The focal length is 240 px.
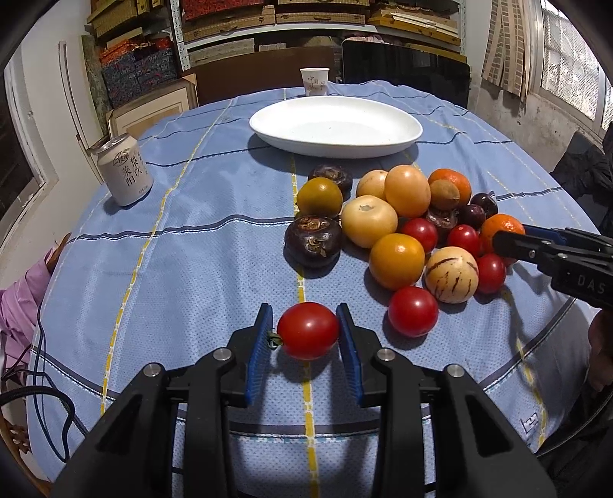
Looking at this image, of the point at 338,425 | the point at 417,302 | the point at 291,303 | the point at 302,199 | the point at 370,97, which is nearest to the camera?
the point at 338,425

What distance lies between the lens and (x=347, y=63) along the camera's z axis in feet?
3.293

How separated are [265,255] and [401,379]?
138 millimetres

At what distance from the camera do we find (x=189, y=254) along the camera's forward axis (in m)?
0.185

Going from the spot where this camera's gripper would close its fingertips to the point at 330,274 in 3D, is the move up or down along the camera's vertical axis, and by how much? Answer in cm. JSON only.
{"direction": "up", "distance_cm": 1.9}

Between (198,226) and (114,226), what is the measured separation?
0.135 meters

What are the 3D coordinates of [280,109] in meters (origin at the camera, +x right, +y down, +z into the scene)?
(-0.040, -0.249, 0.355)

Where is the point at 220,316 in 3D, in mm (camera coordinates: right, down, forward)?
(-55, 42, 147)

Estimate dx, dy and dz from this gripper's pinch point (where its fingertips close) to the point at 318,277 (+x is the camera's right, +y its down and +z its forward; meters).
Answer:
(0.011, -0.017, 0.035)

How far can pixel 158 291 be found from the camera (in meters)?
0.162

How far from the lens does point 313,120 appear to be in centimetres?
35.9

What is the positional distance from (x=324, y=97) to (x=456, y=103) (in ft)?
5.097

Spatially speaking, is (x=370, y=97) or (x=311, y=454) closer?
(x=311, y=454)

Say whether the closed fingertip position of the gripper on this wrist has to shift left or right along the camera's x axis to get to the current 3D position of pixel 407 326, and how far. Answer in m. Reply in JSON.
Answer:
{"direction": "right", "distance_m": 0.058}

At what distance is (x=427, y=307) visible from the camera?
11.7 centimetres

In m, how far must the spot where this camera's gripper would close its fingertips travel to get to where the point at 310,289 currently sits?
0.030

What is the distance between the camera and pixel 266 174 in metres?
0.260

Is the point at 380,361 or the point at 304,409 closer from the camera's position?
the point at 380,361

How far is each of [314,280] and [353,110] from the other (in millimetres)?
364

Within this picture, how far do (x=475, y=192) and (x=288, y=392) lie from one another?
0.937 feet

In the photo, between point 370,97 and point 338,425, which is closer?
point 338,425

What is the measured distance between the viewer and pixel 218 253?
0.601 feet

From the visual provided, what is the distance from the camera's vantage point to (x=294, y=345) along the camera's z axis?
0.329ft

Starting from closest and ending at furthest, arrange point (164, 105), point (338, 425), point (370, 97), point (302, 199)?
point (338, 425) < point (302, 199) < point (370, 97) < point (164, 105)

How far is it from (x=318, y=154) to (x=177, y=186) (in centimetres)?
18.1

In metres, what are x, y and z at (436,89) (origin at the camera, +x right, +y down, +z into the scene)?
(0.896, -1.098, 1.110)

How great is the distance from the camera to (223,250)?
18.6cm
